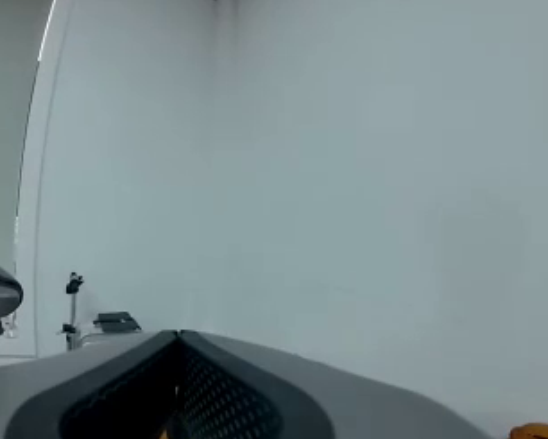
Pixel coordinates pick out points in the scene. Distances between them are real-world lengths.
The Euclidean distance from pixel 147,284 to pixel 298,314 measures 89.2 centimeters.
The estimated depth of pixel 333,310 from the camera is 107.4 centimeters.
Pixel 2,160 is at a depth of 93.4 centimeters.
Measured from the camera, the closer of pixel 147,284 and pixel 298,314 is pixel 298,314.
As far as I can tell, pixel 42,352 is 105.0 centimeters from the camera.
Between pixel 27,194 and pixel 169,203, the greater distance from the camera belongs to pixel 169,203.
